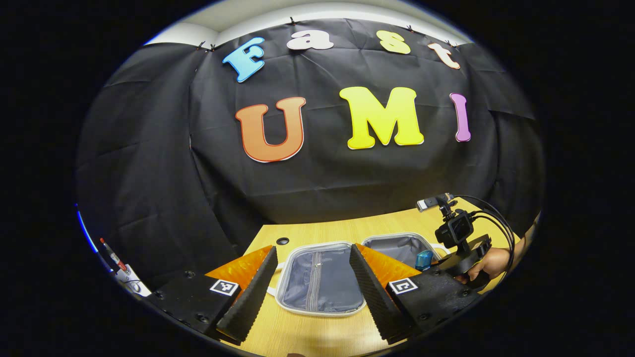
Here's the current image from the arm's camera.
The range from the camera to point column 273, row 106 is 0.544 metres.
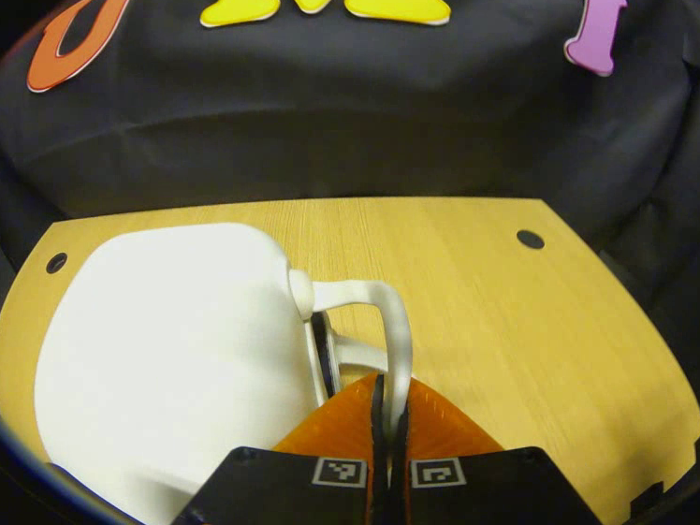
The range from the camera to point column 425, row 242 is 0.431 metres.
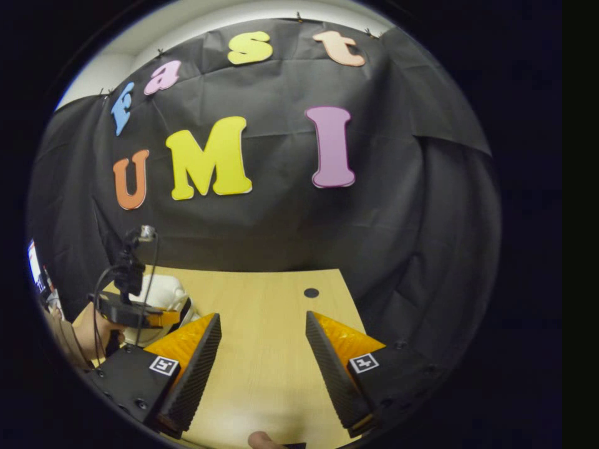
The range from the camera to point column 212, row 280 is 0.758 metres.
